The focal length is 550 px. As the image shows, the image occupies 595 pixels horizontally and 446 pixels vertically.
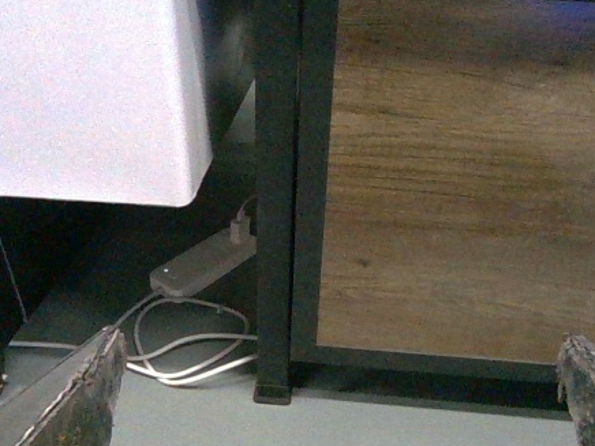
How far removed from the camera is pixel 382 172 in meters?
0.514

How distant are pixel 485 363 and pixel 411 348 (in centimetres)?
8.8

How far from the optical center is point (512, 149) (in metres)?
0.487

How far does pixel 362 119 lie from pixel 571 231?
0.234 metres

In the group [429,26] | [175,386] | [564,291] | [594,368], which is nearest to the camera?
[594,368]

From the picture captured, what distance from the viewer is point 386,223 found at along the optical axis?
545mm

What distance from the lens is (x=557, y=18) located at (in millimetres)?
428

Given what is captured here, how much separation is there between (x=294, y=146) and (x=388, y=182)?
95mm

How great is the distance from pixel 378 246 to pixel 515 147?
6.37 inches

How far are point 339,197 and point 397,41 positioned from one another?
15.6 centimetres

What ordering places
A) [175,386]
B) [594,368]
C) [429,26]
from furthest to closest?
[175,386] > [429,26] > [594,368]

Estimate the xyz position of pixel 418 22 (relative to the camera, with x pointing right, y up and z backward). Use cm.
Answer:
(9.7, 16.1, -44.1)

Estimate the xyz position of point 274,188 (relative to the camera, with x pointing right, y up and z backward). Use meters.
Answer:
(-0.022, 0.033, -0.540)

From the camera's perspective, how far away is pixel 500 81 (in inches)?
17.98

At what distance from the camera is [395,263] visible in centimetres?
57.2

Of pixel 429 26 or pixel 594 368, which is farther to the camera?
pixel 429 26

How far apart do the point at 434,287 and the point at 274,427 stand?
1.003 feet

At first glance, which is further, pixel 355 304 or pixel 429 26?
pixel 355 304

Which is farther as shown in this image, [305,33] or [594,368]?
[305,33]

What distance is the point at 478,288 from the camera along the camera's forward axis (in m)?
0.577

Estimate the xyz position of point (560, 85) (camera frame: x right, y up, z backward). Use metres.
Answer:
(0.218, 0.114, -0.454)

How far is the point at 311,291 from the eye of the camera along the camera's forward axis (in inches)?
23.89

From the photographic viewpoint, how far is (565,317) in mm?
583
